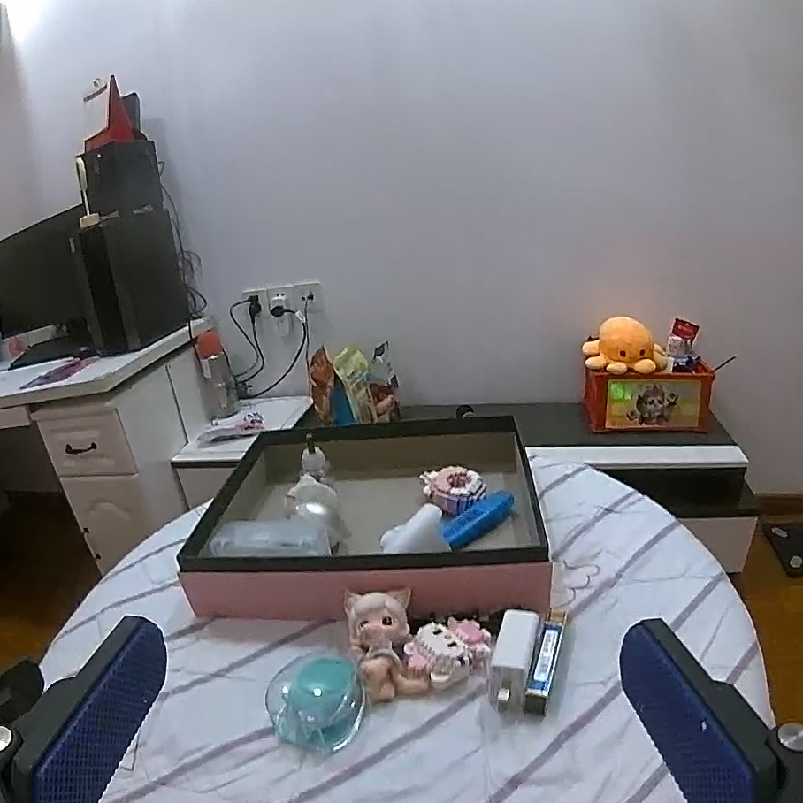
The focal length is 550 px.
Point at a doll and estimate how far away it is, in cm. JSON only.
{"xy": [378, 619], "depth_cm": 35.5}
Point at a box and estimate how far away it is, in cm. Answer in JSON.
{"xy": [378, 463], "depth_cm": 59.1}
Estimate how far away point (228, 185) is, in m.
1.386
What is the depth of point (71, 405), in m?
1.183
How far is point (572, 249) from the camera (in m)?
1.311
